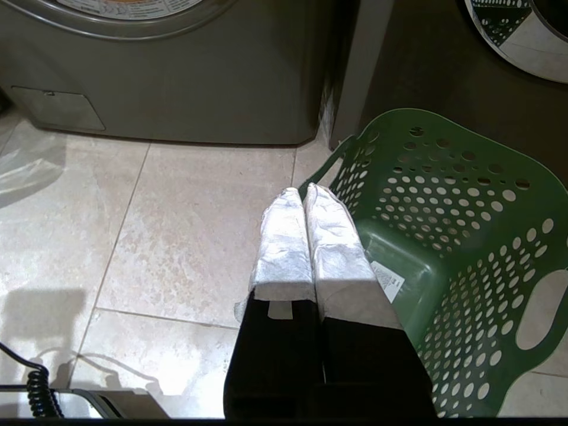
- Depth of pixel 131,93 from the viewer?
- 0.732m
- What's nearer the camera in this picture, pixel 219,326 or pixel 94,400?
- pixel 94,400
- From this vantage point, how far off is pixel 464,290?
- 0.653m
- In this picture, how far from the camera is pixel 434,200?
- 0.647m
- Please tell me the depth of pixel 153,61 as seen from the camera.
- 0.659m
